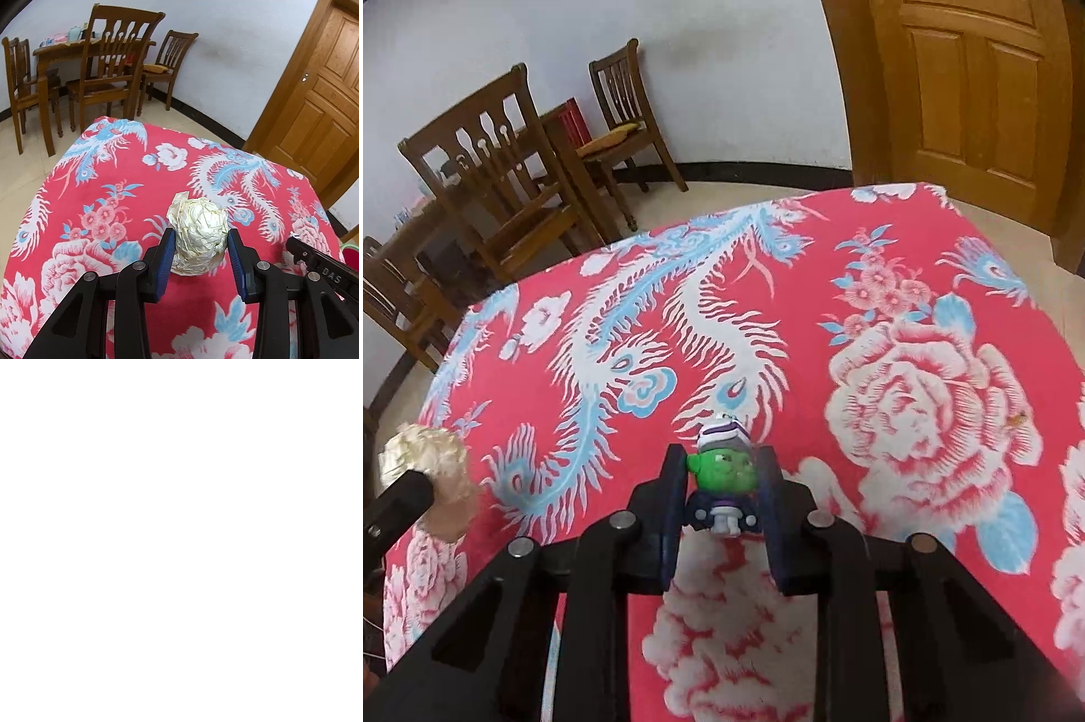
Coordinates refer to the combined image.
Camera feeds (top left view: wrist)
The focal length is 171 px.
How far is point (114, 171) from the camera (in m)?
0.224
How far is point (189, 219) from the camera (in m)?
0.108
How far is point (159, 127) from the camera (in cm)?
34.3
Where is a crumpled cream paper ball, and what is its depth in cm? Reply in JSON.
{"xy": [198, 234], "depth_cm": 10.4}
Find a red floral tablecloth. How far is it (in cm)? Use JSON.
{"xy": [96, 198], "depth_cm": 18.4}
